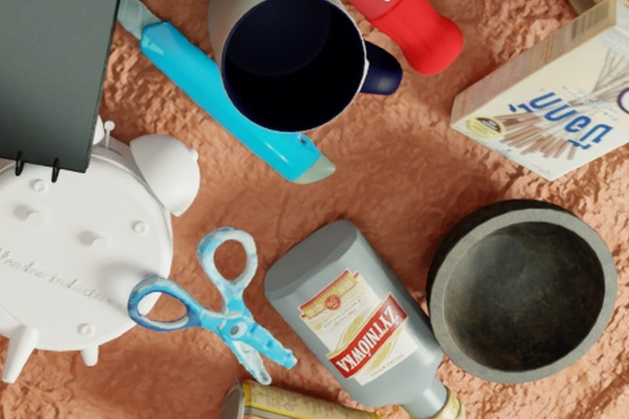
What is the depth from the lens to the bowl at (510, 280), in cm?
77.8
